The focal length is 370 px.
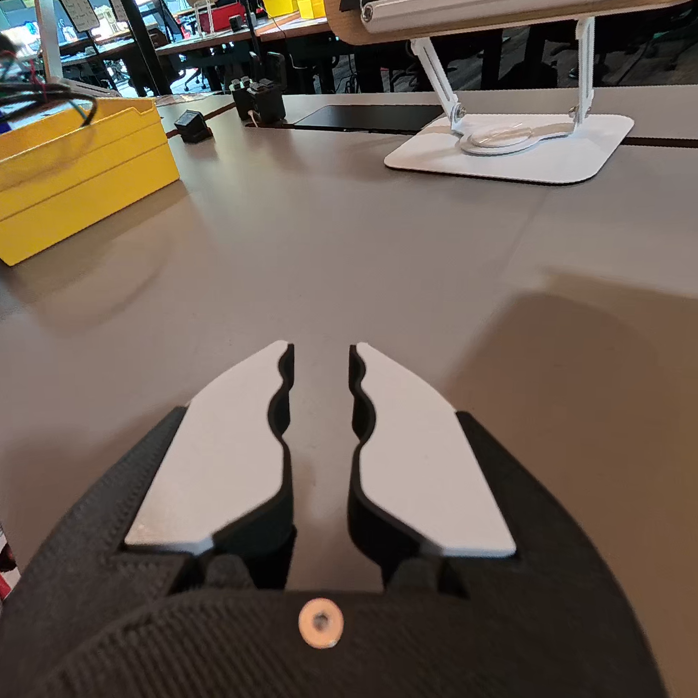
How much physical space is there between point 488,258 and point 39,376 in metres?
0.377

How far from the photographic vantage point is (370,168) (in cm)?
47.4

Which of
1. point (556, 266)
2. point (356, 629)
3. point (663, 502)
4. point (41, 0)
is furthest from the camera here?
point (41, 0)

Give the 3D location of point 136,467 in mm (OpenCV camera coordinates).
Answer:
(-45, 25, 74)

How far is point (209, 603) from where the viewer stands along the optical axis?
49 mm

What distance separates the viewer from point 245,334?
28.5cm

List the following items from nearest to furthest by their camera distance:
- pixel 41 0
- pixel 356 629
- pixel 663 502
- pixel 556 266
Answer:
1. pixel 356 629
2. pixel 663 502
3. pixel 556 266
4. pixel 41 0

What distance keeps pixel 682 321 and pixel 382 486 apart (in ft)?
0.813

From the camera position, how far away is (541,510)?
7.3cm

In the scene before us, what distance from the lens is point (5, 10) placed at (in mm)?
4446

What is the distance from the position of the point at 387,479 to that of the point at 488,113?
596 millimetres

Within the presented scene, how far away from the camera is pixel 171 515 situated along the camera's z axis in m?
0.065

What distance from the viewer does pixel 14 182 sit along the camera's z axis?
413 mm

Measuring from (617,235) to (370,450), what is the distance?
12.23 inches

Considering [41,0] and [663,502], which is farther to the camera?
[41,0]

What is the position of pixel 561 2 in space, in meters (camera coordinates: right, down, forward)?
(0.145, -0.239, 0.282)

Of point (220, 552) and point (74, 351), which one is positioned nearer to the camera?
point (220, 552)

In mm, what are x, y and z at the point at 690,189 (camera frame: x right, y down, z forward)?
(272, -126, 326)

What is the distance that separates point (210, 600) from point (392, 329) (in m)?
0.226

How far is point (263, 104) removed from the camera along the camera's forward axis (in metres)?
0.674

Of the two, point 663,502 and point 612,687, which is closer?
point 612,687

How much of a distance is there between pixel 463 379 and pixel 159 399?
0.203 meters

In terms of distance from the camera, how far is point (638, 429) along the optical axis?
188 mm
